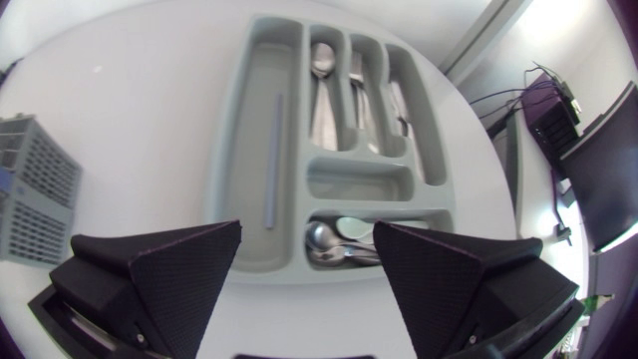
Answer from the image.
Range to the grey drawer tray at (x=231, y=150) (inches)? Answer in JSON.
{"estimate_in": 9.6}

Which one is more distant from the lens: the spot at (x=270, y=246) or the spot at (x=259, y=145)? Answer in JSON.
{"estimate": "spot at (x=259, y=145)"}

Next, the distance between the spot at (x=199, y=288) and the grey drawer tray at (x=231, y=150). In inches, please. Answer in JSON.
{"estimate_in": 7.6}

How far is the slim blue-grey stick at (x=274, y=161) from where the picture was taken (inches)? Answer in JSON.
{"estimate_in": 10.0}

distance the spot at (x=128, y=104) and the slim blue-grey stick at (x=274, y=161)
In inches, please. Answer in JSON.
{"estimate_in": 9.2}

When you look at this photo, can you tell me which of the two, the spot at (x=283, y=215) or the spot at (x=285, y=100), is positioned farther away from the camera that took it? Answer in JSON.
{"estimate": "spot at (x=285, y=100)"}

